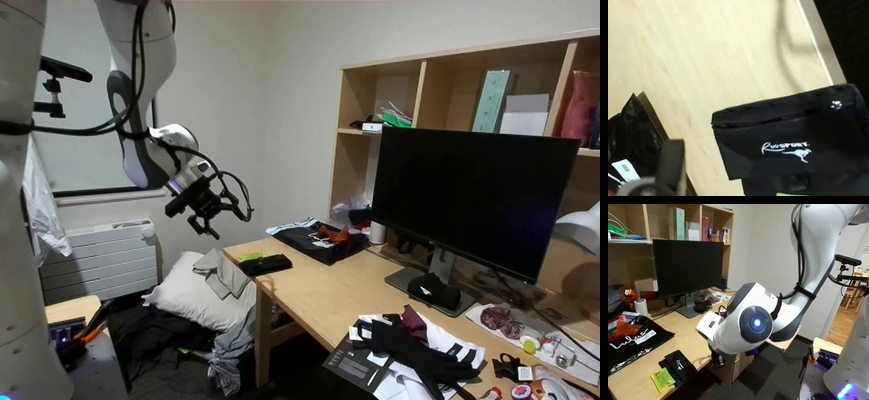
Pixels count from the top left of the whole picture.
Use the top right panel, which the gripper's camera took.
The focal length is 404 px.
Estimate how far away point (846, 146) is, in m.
0.340
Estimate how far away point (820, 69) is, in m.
0.357
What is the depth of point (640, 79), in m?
0.542
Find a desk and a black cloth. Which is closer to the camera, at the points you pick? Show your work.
Desk: at (674, 15), depth ≈ 46.1 cm
Black cloth: at (798, 122), depth ≈ 35.6 cm
Depths: 35.6 < 46.1
Closer: black cloth
